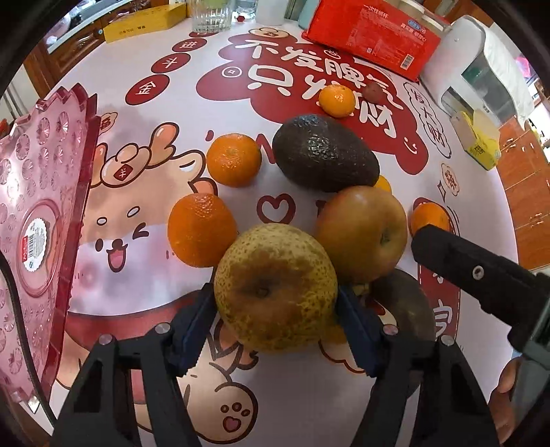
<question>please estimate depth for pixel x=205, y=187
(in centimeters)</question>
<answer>15.8 centimeters</answer>
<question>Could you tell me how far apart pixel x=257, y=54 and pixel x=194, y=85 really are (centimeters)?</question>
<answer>12.4 centimeters</answer>
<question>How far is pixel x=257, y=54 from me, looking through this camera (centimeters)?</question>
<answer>23.0 centimeters</answer>
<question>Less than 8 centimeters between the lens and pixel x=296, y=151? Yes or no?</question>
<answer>no</answer>
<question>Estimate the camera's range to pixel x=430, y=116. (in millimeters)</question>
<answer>289 millimeters</answer>
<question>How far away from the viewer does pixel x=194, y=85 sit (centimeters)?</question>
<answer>18.9 centimeters</answer>
